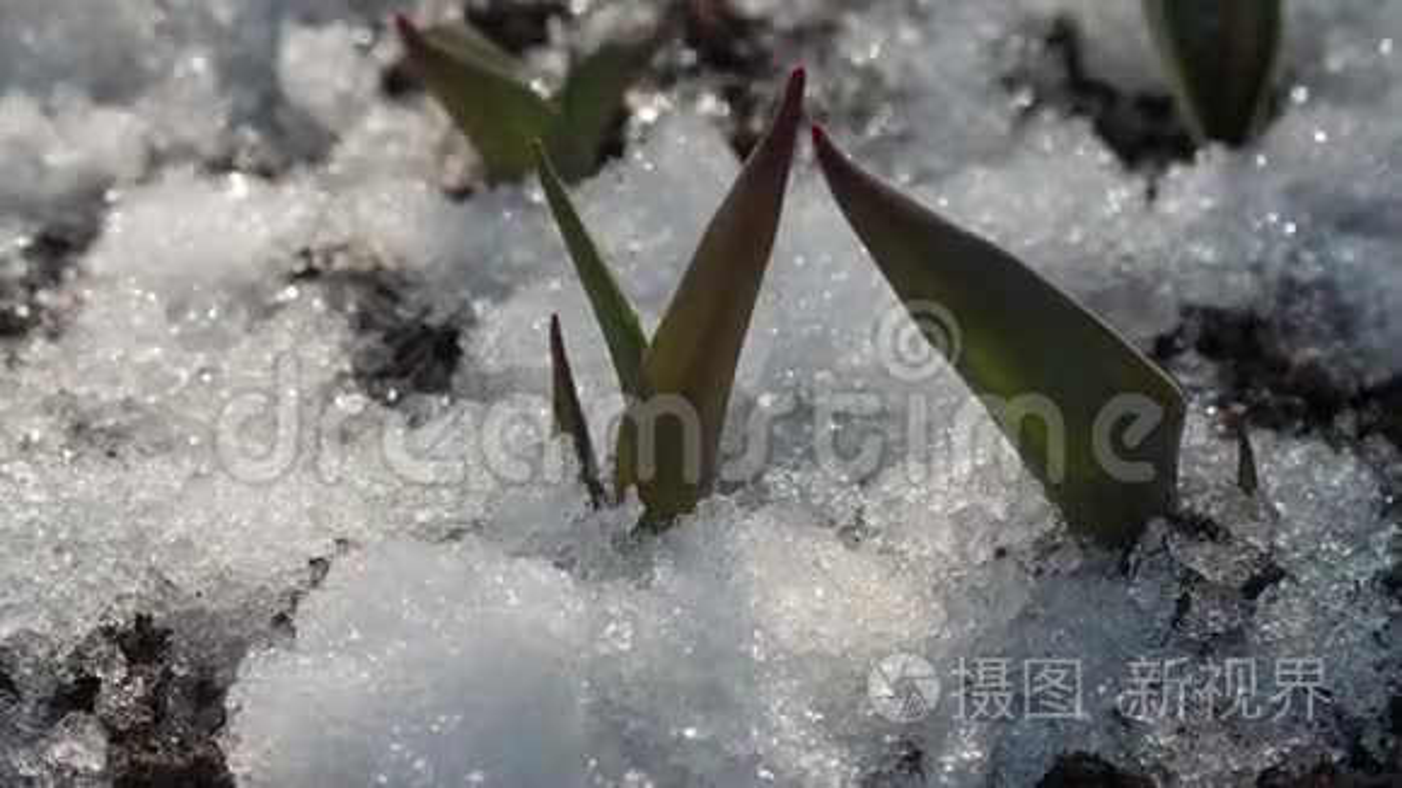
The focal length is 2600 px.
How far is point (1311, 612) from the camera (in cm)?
43.3
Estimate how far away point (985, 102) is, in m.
0.564
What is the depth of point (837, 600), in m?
0.432
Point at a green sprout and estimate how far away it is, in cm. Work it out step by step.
Location: (682, 332)
Edge pixels: (620, 496), (798, 71)
Size in the image = sqrt((798 - 620)^2 + (496 - 71)^2) = 461 px
Real size ≈ 7.5 cm
Depth = focal length * real size / size in the image = 2600 * 7.5 / 461 = 42.3 cm
